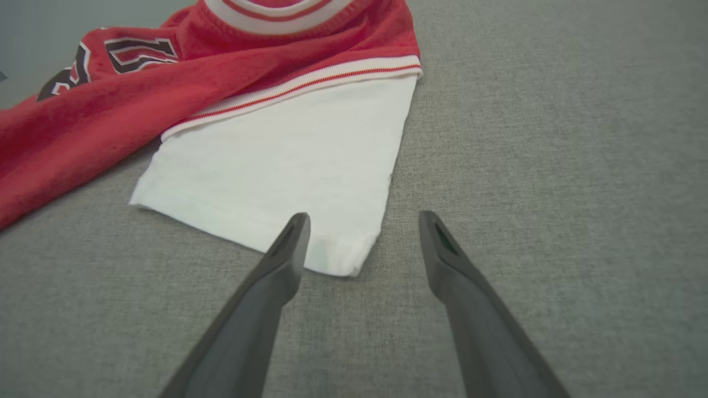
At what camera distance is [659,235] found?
0.331 feet

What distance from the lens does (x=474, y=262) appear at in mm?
106

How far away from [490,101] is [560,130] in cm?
3.7

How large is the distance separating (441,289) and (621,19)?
0.822 ft

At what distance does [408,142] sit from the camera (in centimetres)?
14.2

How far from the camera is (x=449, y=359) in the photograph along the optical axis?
92 mm

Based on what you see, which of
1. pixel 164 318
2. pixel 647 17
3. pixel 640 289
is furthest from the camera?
pixel 647 17

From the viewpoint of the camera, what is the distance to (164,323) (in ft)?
0.374

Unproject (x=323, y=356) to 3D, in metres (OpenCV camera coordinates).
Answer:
(-0.011, 0.058, 0.099)

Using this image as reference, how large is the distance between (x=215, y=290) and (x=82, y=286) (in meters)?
0.077

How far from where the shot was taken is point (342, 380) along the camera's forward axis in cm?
9.4

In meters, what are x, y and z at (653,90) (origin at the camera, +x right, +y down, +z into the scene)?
(0.163, -0.058, 0.140)

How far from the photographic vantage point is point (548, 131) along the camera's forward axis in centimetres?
13.3

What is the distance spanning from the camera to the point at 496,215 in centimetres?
11.4

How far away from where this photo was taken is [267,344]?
69 mm

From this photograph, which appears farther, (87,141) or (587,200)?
(87,141)

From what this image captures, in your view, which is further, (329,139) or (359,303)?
(329,139)

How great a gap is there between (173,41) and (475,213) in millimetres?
223

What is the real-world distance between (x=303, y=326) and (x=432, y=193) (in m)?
0.077

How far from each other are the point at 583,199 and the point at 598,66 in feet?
0.336

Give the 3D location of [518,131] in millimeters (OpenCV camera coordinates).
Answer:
(83, -33, 136)

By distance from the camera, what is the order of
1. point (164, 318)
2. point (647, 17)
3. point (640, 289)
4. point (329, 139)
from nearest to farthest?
point (640, 289) → point (164, 318) → point (329, 139) → point (647, 17)

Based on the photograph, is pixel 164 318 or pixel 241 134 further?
pixel 241 134
